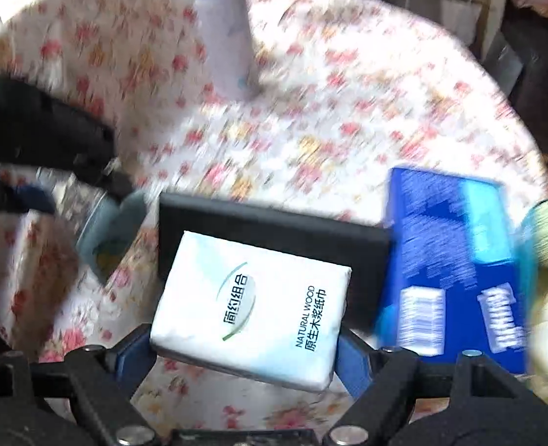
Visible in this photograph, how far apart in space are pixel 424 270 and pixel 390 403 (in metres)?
0.149

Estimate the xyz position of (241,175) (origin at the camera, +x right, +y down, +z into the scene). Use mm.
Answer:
(-31, -46, 350)

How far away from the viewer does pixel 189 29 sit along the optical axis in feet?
1.527

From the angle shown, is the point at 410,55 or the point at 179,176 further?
the point at 410,55

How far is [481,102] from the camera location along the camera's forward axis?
1.390 ft

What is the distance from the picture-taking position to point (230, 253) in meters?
0.132

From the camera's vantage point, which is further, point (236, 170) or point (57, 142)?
point (236, 170)

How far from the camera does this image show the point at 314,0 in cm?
60.5

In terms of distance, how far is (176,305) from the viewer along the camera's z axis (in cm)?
12.2

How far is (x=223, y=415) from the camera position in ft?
0.679

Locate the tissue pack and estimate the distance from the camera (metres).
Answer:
[252, 310], 0.122 metres

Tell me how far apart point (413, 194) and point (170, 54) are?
1.180 ft

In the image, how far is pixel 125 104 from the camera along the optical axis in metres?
0.378

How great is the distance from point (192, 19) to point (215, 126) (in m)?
0.208

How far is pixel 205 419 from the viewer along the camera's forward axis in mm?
206

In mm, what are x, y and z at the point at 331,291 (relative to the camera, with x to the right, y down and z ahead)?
(20, 24, 126)

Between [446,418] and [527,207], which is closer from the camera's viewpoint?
[446,418]

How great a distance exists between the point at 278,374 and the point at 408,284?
0.113m
